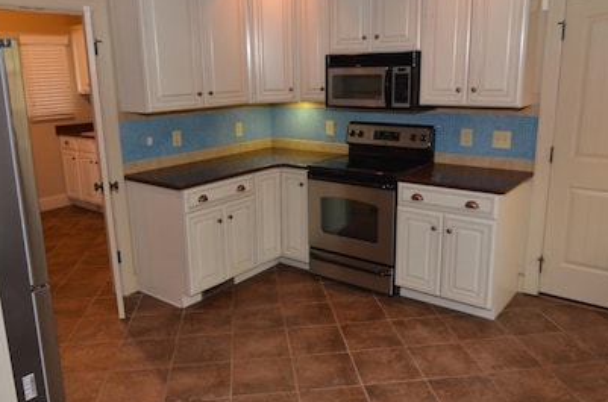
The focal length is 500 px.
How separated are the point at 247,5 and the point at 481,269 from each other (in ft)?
8.50

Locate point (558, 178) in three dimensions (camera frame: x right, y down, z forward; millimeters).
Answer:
(1705, -156, 3391)

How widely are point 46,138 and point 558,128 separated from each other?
17.9ft

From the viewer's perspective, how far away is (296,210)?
3.99 m

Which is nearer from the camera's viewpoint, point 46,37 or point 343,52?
point 343,52

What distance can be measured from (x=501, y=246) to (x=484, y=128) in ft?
2.97

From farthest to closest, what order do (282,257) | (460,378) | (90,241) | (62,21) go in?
(62,21)
(90,241)
(282,257)
(460,378)

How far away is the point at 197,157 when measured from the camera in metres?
4.10

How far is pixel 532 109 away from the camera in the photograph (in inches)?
133

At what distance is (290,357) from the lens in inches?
116

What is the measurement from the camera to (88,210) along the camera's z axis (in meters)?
6.08

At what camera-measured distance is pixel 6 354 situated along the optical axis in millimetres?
2187

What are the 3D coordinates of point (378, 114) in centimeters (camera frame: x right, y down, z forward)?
(60, -71, 408)

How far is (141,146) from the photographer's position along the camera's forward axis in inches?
145

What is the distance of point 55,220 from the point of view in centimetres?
571

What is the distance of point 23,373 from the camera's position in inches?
92.0

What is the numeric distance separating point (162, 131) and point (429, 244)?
6.97 ft

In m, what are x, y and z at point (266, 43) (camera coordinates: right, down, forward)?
(-0.30, -1.26, 3.98)

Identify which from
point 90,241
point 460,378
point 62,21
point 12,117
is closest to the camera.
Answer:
point 12,117

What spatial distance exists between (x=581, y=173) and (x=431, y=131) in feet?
3.40

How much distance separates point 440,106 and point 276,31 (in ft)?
4.70

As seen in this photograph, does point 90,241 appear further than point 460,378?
Yes
